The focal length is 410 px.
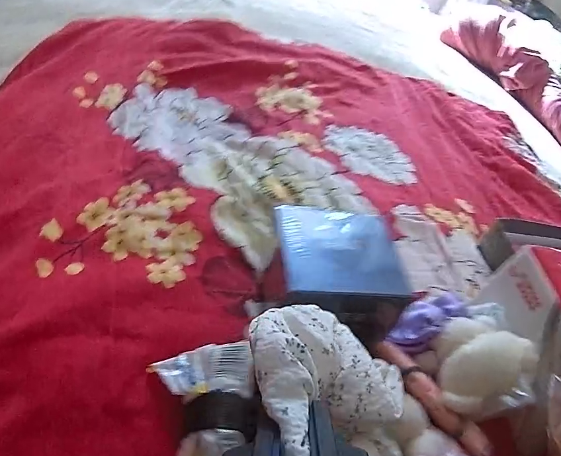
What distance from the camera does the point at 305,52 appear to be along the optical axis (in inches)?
23.05

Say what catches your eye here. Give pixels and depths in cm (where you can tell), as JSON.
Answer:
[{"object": "purple scrunchie", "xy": [423, 320], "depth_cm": 24.1}, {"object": "white floral scrunchie", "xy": [320, 361]}]

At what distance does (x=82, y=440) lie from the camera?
0.166 metres

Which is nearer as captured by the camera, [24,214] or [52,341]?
[52,341]

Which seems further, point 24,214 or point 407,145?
point 407,145

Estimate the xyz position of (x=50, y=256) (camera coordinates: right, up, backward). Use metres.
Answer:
(-0.149, -0.012, -0.235)

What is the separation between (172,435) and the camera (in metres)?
0.186

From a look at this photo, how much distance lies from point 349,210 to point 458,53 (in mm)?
1033

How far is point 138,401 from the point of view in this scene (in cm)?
19.1

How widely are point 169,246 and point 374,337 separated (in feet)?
0.491

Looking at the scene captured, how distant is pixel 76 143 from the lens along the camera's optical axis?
326 mm

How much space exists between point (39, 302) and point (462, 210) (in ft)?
1.340

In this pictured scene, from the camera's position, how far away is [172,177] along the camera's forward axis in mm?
332

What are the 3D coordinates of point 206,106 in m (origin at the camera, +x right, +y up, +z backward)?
(-0.081, 0.137, -0.435)

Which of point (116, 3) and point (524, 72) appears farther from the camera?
point (524, 72)

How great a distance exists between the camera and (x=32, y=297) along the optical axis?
208 millimetres

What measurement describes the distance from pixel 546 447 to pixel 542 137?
0.825 meters

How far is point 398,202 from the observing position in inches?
15.17
